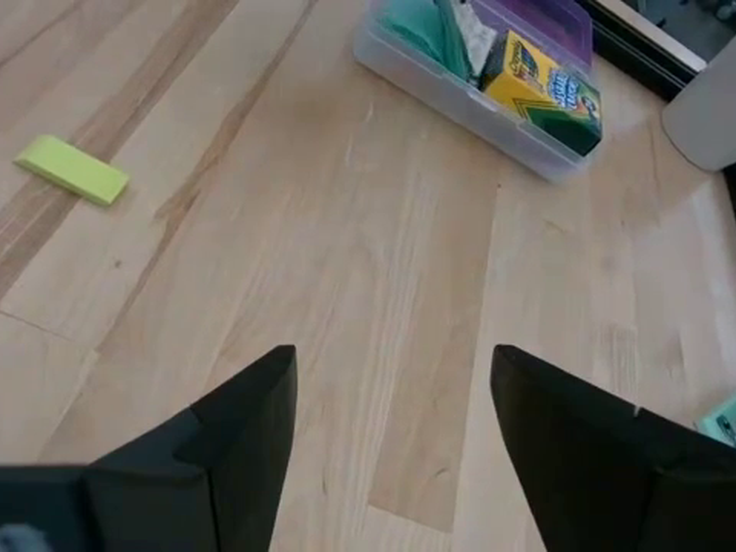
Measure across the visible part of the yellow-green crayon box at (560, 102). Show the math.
Actual size: about 10.5 cm
Endpoints: (490, 56), (602, 130)
Size in pixels = sqrt((602 - 490)^2 + (130 - 56)^2) = 134 px
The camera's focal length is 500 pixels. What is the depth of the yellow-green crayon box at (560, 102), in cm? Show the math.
Distance = focal length * actual size / size in pixels = 500 * 10.5 / 134 = 39.2 cm
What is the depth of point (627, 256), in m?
0.417
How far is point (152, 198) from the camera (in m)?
0.261
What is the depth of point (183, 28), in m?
0.323
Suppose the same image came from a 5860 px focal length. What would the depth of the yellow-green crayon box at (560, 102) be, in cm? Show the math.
Distance = focal length * actual size / size in pixels = 5860 * 10.5 / 134 = 459.2 cm
